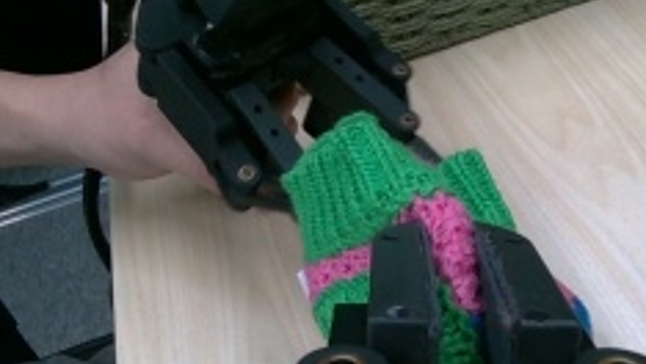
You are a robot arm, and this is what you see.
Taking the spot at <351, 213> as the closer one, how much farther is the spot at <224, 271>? approximately 16.9 centimeters
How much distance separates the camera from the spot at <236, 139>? approximately 20.7 centimeters
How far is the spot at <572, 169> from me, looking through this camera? approximately 28.6 centimeters
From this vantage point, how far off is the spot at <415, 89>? approximately 35.2 centimeters
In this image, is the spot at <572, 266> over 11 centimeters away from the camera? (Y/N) Y
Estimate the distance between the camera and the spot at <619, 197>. approximately 26.9 centimeters
